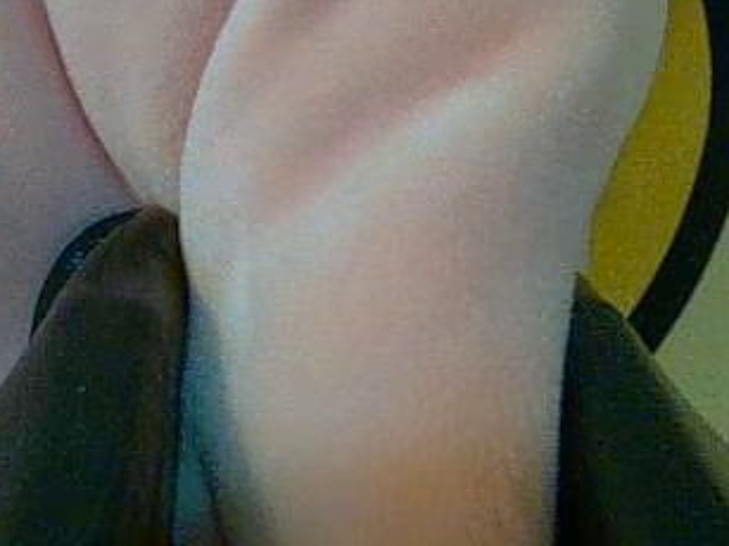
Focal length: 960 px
Which sits closer to the camera, the point at [466, 36] or the point at [84, 112], in this frame?
=> The point at [466, 36]
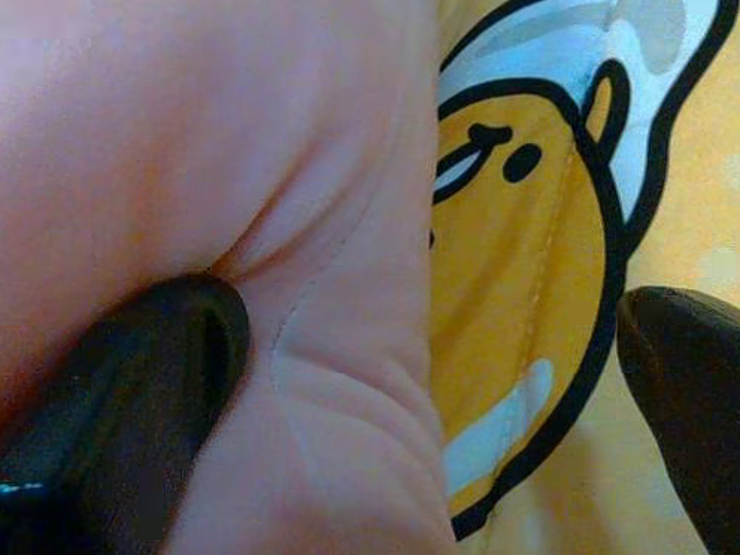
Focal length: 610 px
Which sits closer to the camera, the point at [402, 333] or the point at [251, 175], in this frame?
=> The point at [251, 175]
